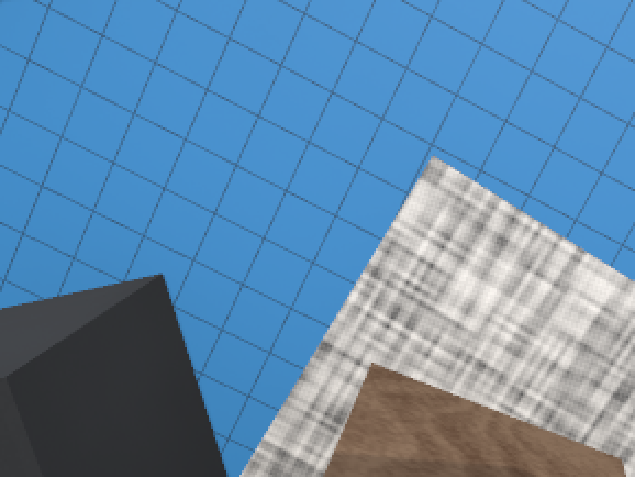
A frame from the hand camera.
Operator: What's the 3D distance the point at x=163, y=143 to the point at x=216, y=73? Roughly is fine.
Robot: 2 cm.
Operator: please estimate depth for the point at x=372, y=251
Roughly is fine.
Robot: 23 cm.
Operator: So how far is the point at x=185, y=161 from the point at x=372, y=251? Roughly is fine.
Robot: 4 cm.
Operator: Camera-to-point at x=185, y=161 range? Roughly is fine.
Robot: 23 cm.
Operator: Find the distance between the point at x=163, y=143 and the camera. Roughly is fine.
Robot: 23 cm.
